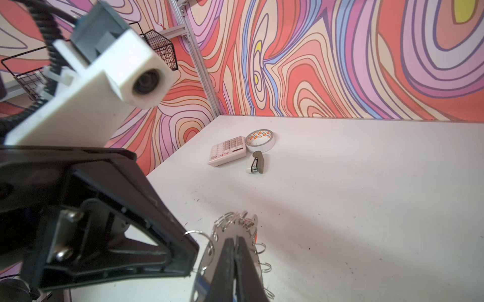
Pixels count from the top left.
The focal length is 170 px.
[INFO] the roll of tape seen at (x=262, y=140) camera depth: 0.521 m
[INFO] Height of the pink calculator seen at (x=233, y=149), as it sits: 0.038 m
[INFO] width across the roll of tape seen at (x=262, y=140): 0.087 m
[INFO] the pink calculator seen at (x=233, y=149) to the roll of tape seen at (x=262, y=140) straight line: 0.092 m
